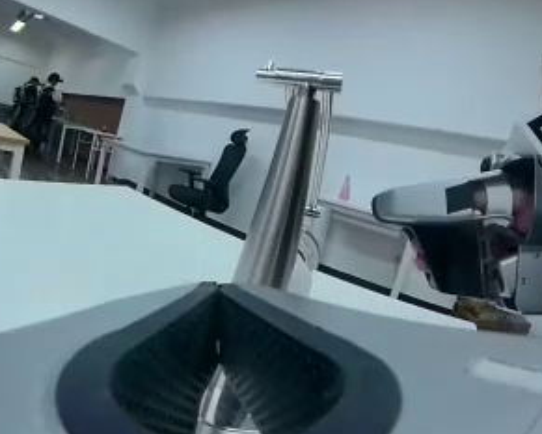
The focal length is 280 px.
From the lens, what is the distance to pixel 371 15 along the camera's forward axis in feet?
7.28

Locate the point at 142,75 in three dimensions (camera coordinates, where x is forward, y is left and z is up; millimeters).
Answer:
(3620, 1948, 2147)

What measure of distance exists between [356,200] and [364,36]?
1535mm

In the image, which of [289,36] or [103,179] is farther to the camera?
[103,179]

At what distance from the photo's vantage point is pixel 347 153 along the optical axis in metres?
2.58

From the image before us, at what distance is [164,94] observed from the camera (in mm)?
3463

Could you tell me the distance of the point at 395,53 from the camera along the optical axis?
2198 millimetres

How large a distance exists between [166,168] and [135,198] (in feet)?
10.55

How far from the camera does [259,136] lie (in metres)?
2.98

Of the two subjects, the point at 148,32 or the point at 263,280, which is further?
the point at 148,32

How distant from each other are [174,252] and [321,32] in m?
2.83

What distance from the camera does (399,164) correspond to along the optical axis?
2.39 metres

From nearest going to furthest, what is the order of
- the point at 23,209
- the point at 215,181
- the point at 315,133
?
1. the point at 315,133
2. the point at 23,209
3. the point at 215,181

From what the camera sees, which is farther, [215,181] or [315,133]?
[215,181]

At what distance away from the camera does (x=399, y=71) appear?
221.7 cm

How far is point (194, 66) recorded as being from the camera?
3.19 m

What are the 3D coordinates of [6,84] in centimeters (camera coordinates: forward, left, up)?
(329.6, 478.0, 219.6)

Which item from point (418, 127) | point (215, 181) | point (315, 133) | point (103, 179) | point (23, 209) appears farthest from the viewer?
point (103, 179)

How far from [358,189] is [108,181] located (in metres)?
3.61

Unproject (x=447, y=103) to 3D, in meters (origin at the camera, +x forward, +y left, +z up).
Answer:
(2.087, -1.503, 0.851)

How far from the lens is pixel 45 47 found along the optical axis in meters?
3.59

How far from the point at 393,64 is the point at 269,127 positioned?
1387 mm

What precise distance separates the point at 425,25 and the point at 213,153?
2614mm
